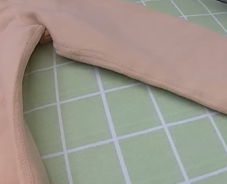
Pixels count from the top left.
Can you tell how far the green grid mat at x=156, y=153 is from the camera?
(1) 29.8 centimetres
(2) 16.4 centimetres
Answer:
2
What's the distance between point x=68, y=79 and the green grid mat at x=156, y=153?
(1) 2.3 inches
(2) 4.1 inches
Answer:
2
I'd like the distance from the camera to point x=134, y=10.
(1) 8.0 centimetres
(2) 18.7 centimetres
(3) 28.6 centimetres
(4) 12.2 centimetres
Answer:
3
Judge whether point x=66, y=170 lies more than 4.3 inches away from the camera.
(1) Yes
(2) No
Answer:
1
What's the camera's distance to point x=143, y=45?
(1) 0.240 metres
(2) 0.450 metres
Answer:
1
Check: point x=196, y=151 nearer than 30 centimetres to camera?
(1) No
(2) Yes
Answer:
2
